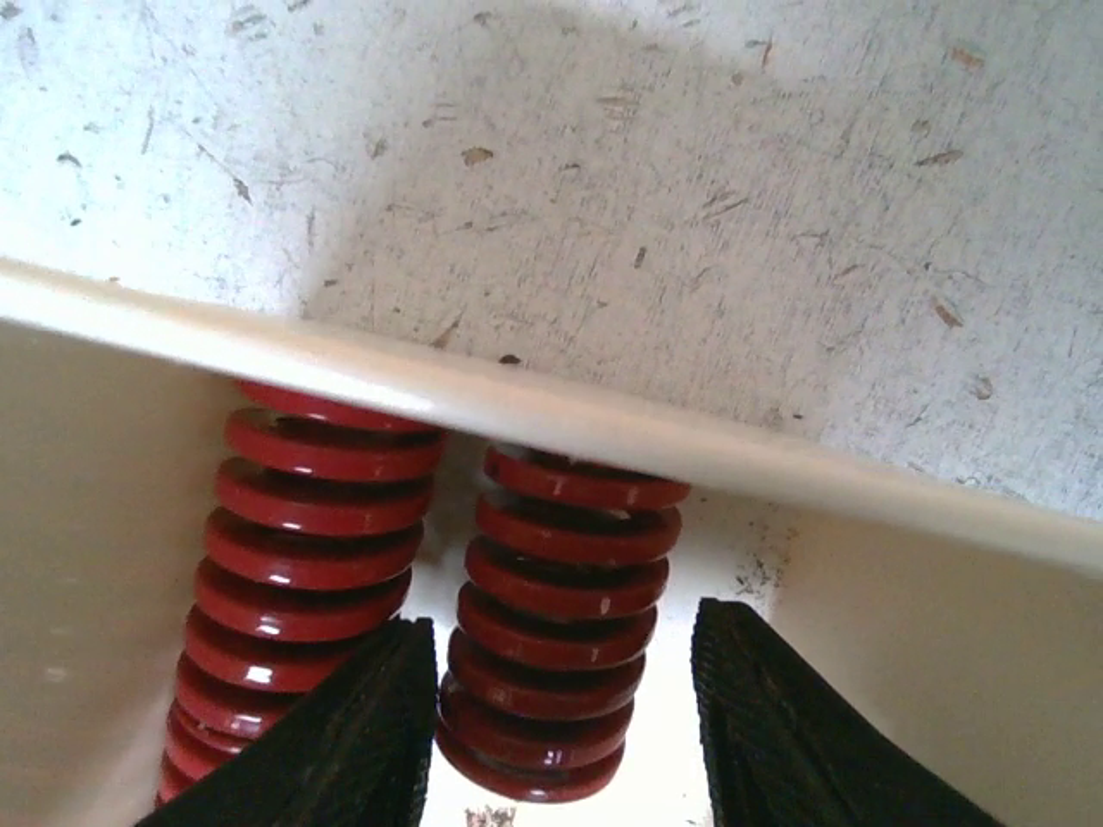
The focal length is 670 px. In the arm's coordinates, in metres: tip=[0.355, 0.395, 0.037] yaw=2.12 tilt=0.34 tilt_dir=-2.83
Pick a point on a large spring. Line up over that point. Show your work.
Large spring: at (557, 612)
Spot straight below the gripper: (552, 641)
Error right in the picture ≈ 0.001 m
Error up in the picture ≈ 0.008 m
Picture right, in the arm's axes = (cos(yaw), sin(yaw)) = (cos(2.12), sin(2.12)) = (-0.522, 0.853)
Picture up, in the arm's axes = (-sin(yaw), cos(yaw)) = (-0.853, -0.522)
Move = error right * picture right + error up * picture up = 0.001 * (-0.522, 0.853) + 0.008 * (-0.853, -0.522) = (-0.007, -0.003) m
Target = tip + move = (0.355, 0.395) + (-0.007, -0.003) = (0.348, 0.392) m
Distance to move = sqrt((-0.007)^2 + (-0.003)^2) = 0.008 m
Lined up already (within 0.02 m)? 0.008 < 0.02, so yes
